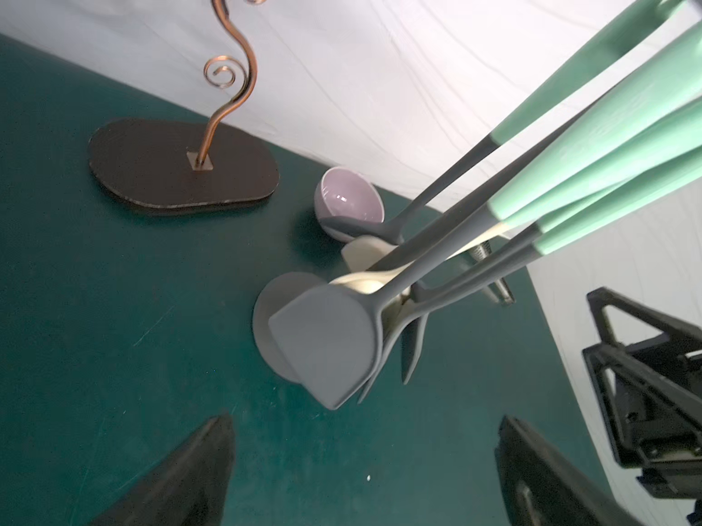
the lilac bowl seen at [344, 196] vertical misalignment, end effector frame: 1.8 inches down
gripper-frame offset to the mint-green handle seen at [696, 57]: 4.3 inches to the right, 3.9 inches up, 2.2 inches forward
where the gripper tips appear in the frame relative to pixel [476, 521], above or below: above
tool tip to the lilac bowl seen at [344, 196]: 17.1 inches
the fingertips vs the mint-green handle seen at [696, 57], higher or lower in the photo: lower
